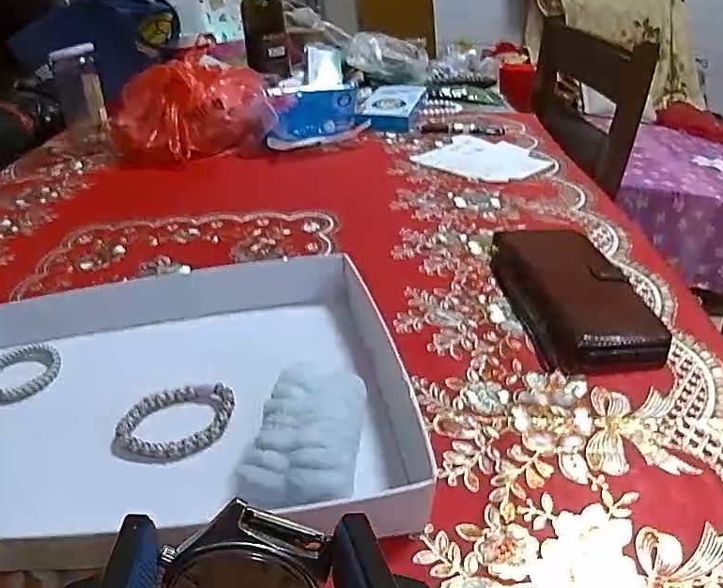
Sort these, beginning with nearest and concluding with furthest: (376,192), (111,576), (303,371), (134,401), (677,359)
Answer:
(111,576)
(303,371)
(134,401)
(677,359)
(376,192)

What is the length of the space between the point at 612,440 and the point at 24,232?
0.600 meters

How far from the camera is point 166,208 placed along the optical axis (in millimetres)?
583

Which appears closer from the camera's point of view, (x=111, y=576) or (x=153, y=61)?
(x=111, y=576)

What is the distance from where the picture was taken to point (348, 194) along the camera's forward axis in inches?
23.25

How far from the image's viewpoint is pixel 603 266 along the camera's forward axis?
41.8 centimetres

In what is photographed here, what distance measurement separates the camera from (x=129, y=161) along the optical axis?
2.485 ft

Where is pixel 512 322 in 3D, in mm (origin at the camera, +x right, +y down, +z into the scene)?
(103, 17, 388)

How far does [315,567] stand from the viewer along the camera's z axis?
11.2 centimetres

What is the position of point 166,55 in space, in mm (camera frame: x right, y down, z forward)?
(-316, -428, 917)

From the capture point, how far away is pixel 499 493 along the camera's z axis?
262 millimetres

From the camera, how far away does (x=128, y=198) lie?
62.1 centimetres

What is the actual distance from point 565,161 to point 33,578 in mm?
718

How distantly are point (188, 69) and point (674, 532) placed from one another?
0.753 m

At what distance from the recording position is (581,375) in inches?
13.41

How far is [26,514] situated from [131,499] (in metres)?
0.058

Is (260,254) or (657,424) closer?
(657,424)

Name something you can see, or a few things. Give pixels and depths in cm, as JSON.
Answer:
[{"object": "red bag", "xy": [188, 108], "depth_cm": 72.4}, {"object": "brown wallet", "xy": [577, 301], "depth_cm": 37.8}, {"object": "bottle", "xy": [263, 9], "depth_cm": 93.9}, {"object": "wristwatch", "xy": [244, 587], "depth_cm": 11.1}]
